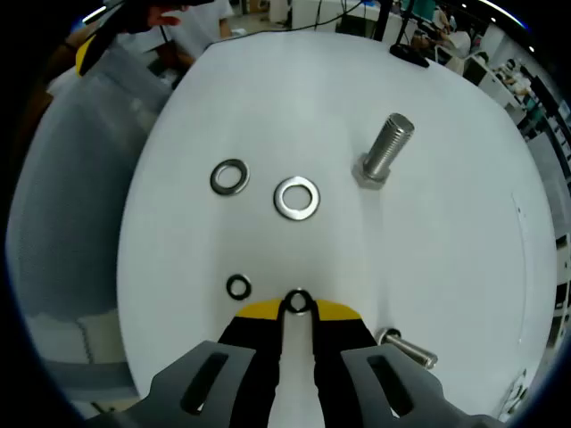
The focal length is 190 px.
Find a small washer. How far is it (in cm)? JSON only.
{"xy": [294, 214], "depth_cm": 14.0}
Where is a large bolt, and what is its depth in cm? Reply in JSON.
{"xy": [371, 169], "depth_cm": 13.6}
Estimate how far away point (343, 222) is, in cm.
13.9
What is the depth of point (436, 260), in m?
0.128
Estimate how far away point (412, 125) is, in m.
0.090
